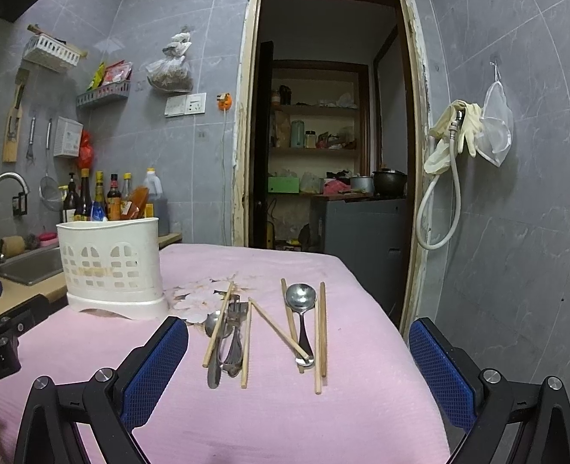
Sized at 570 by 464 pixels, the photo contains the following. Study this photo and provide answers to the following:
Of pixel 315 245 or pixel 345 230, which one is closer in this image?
pixel 345 230

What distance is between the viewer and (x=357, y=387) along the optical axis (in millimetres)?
195

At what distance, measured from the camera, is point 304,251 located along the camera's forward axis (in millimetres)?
1944

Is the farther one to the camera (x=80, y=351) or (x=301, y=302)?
(x=301, y=302)

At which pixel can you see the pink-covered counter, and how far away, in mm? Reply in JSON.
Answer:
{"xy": [281, 436], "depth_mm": 142}

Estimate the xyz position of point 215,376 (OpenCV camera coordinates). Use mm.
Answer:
(-64, 130, 208)

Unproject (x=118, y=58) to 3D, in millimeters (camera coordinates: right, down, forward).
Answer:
(-802, -832, 863)

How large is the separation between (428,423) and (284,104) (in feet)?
7.639

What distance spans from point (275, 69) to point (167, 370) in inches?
97.91

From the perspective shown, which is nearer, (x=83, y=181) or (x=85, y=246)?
(x=85, y=246)

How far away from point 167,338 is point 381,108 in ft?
7.125

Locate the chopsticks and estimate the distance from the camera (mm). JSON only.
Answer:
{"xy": [323, 333], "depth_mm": 276}

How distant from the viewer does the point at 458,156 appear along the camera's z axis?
827 mm

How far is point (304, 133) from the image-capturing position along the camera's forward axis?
215.4 centimetres

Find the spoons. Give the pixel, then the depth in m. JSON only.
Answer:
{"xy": [300, 299], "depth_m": 0.346}

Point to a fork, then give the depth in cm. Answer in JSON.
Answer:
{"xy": [234, 333], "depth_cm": 28.7}

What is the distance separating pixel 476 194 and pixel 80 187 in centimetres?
146.5

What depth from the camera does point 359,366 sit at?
22.5cm

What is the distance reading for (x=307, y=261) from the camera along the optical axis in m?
0.608

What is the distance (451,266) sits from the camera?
2.899 feet

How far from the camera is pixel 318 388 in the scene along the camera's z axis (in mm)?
195
